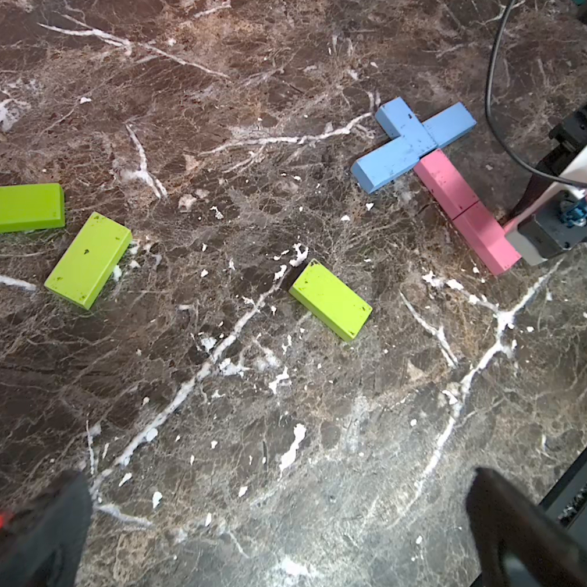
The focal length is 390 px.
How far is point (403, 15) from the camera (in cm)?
45.9
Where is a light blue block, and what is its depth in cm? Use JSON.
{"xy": [451, 122], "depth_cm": 39.8}
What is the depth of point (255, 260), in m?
0.317
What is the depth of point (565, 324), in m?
0.359
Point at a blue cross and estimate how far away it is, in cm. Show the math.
Location: (416, 139)
Endpoints: (385, 104), (421, 158)
Span in the image = sqrt((421 - 385)**2 + (158 - 104)**2) = 65 px
True span ~ 6.1 cm
Depth = focal length * true span / span in the image = 390 * 6.1 / 65 = 36.6 cm
